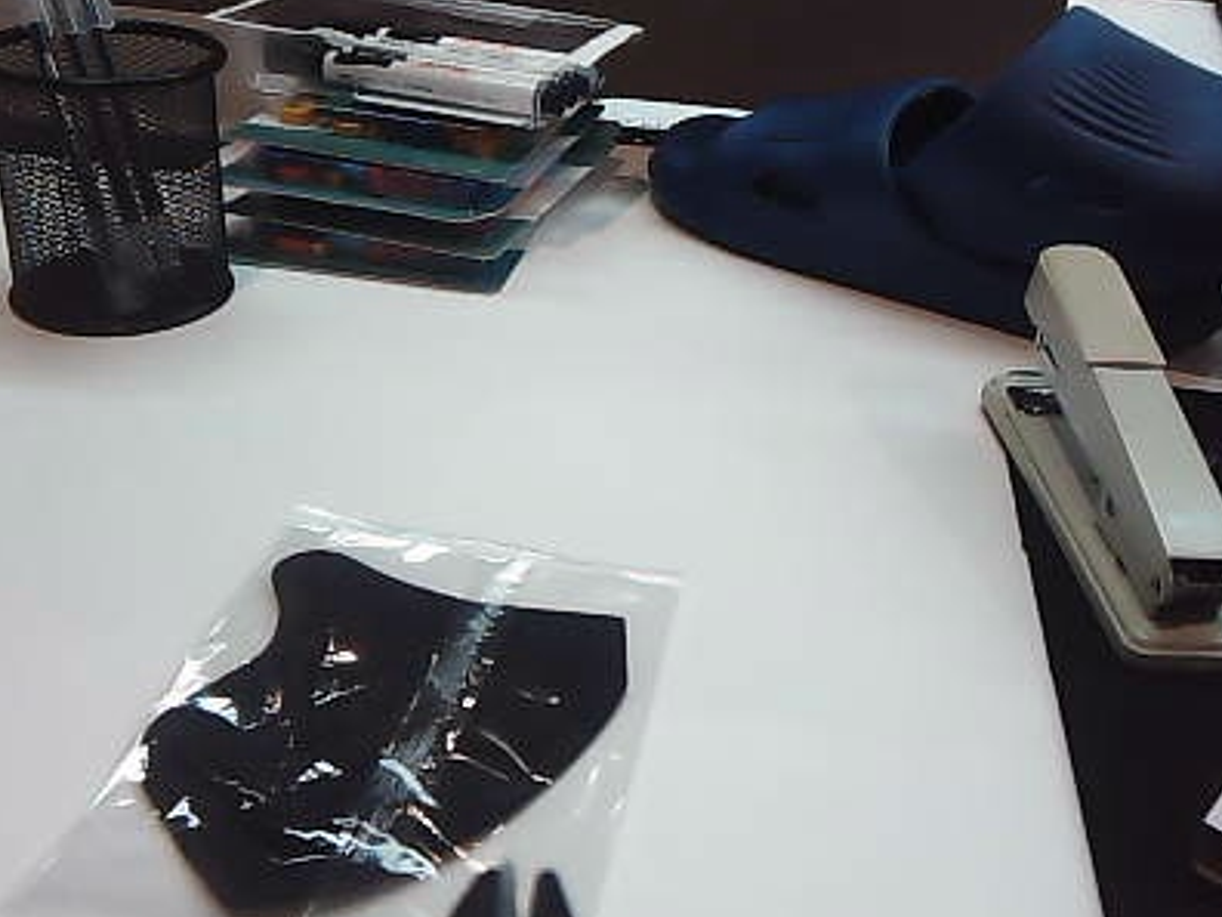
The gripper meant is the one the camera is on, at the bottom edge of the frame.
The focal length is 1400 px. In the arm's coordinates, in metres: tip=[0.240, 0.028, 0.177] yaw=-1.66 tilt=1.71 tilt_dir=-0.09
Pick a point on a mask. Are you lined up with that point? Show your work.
Mask: at (387, 724)
Spot straight below the gripper: below the image
Gap right in the image ≈ -0.051 m
Gap up in the image ≈ 0.208 m
Image right, in the arm's axes = (cos(yaw), sin(yaw)) = (cos(-1.66), sin(-1.66)) = (-0.089, -0.996)
Image up, in the arm's axes = (-sin(yaw), cos(yaw)) = (0.996, -0.089)
Move = gap right × image right + gap up × image up = -0.051 × (-0.089, -0.996) + 0.208 × (0.996, -0.089) = (0.212, 0.032) m
Goal = tip + move = (0.240, 0.028) + (0.212, 0.032) = (0.452, 0.060) m
Distance to move = √(0.212² + 0.032²) = 0.214 m
Lined up (within 0.02 m)? 0.214 ≥ 0.02, so no
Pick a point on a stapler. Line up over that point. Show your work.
Stapler: at (1124, 452)
Spot straight below the gripper: below the image
Gap right in the image ≈ 0.147 m
Gap up in the image ≈ 0.289 m
Image right, in the arm's axes = (cos(yaw), sin(yaw)) = (cos(-1.66), sin(-1.66)) = (-0.089, -0.996)
Image up, in the arm's axes = (-sin(yaw), cos(yaw)) = (0.996, -0.089)
Move = gap right × image right + gap up × image up = 0.147 × (-0.089, -0.996) + 0.289 × (0.996, -0.089) = (0.275, -0.172) m
Goal = tip + move = (0.240, 0.028) + (0.275, -0.172) = (0.515, -0.144) m
Distance to move = √(0.275² + (-0.172)²) = 0.324 m
Lined up before the move (within 0.02 m)? 0.324 ≥ 0.02, so no
